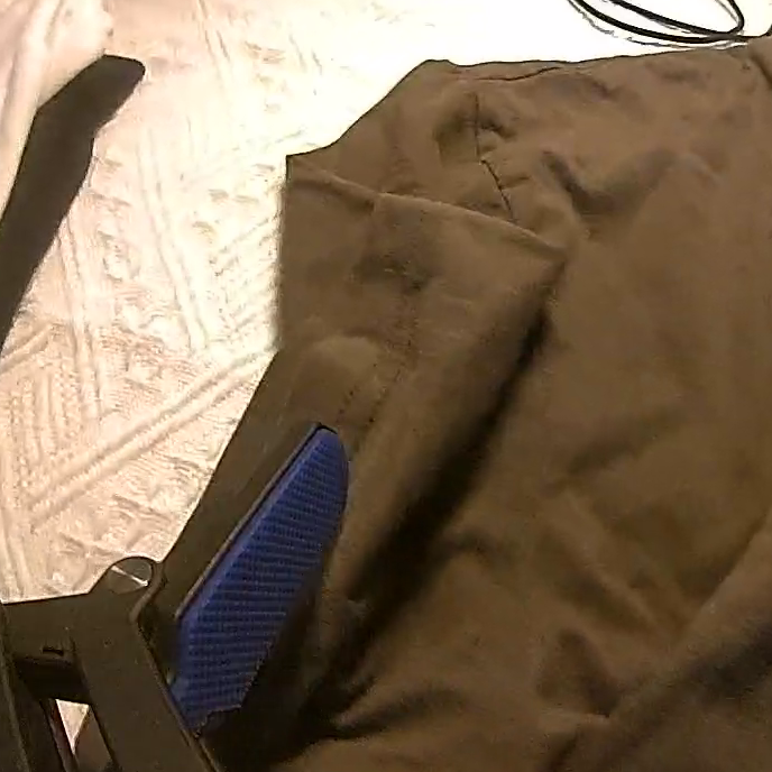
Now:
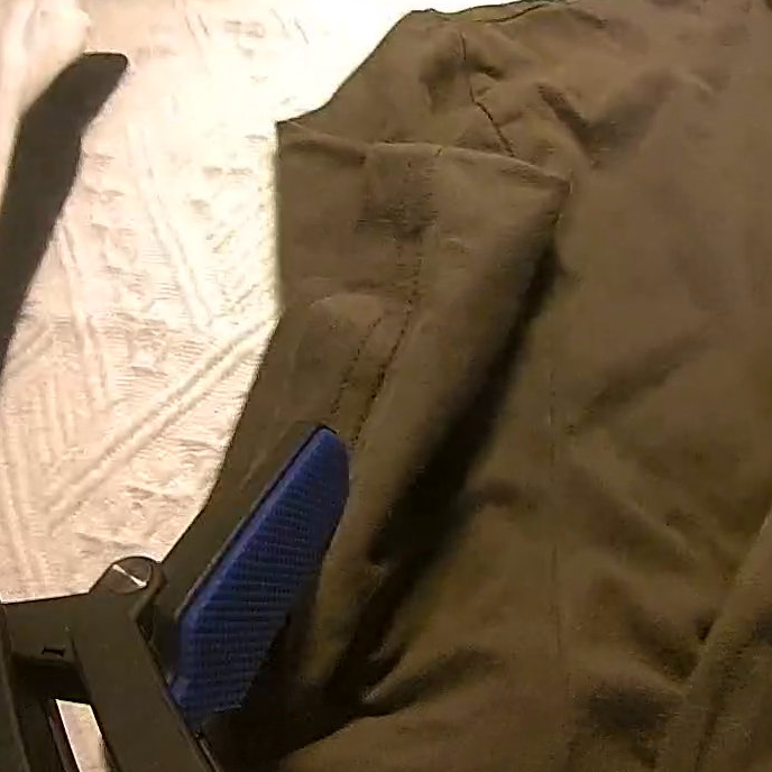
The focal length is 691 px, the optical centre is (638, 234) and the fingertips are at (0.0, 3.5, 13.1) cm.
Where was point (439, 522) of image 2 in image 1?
[416, 566]
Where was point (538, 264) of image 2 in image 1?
[530, 329]
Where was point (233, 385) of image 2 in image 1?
[225, 411]
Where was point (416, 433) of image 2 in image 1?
[401, 480]
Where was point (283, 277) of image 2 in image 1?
[282, 312]
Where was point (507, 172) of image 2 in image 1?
[509, 239]
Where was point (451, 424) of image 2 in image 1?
[435, 475]
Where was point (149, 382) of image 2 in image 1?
[143, 396]
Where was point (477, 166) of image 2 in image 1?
[481, 229]
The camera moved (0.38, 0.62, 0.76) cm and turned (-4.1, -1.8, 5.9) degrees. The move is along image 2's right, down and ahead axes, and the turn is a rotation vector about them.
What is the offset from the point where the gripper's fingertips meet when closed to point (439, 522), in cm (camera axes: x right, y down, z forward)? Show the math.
In image 1: (416, 566)
Lens distortion: too large to triangulate
Depth: about 11.4 cm
Right of the camera: about -3.6 cm
Down from the camera: about 5.2 cm
Offset = (right, down, depth) - fingertips = (-3.6, 5.2, 11.4) - (0.0, 3.5, 13.1) = (-3.6, 1.7, -1.7) cm
Between the fingers? maybe
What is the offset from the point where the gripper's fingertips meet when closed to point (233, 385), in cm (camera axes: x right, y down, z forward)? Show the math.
In image 1: (225, 411)
Lens distortion: too large to triangulate
Depth: about 13.0 cm
Right of the camera: about -8.9 cm
Down from the camera: about 3.3 cm
Offset = (right, down, depth) - fingertips = (-8.9, 3.3, 13.0) - (0.0, 3.5, 13.1) = (-8.9, -0.2, -0.1) cm
Between the fingers? no
